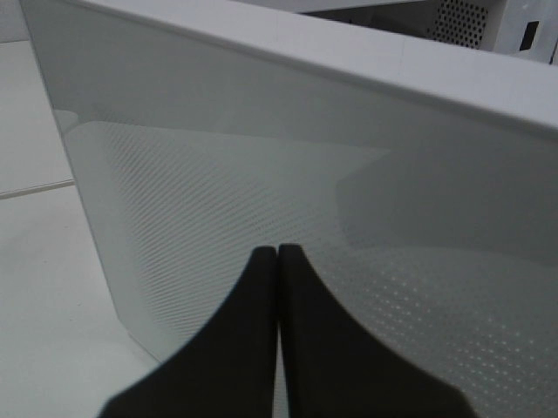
What distance is the spot at pixel (268, 296) from the camera at in mm? Just the number. -> 92
Checking: how far is the spot at pixel (57, 228) from the spot at pixel (284, 293) in mm? Just the number. -> 404
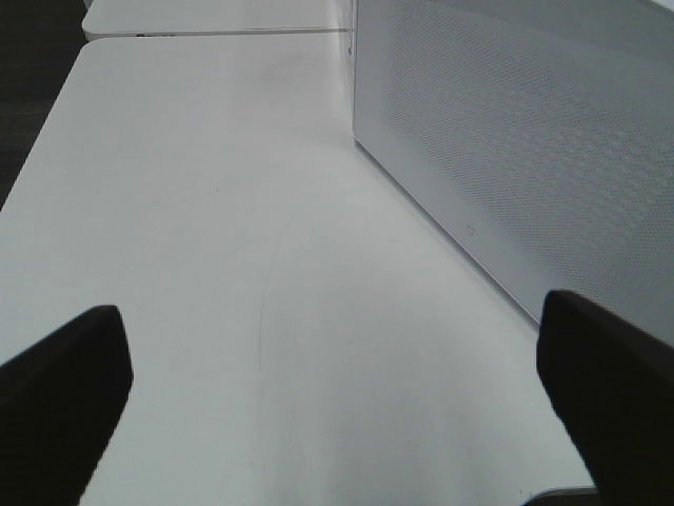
What distance is the spot at pixel (79, 295) from the camera at in mm? Just the number. -> 404
Checking: how far is the spot at pixel (500, 123) from the spot at pixel (445, 205) in mm? Just the number. -> 109
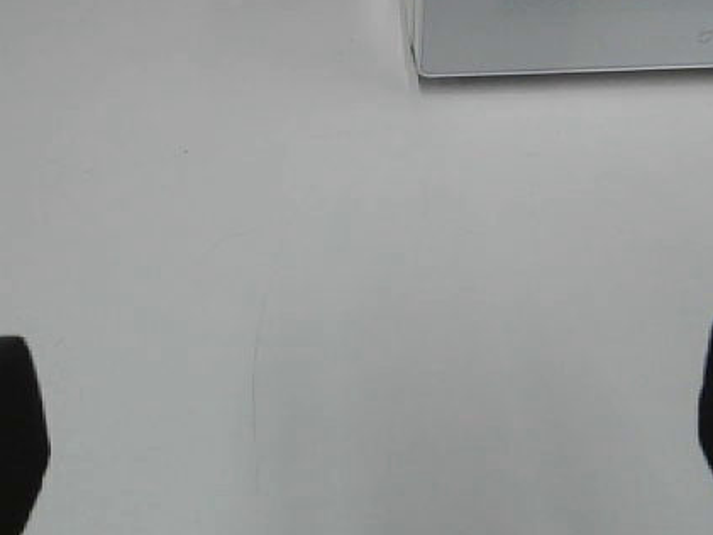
What distance is the spot at pixel (646, 292) from the camera at in mm? Just the number. -> 402
Checking: how far is the spot at pixel (244, 314) from the spot at pixel (46, 58) in mm? Just the number. -> 253
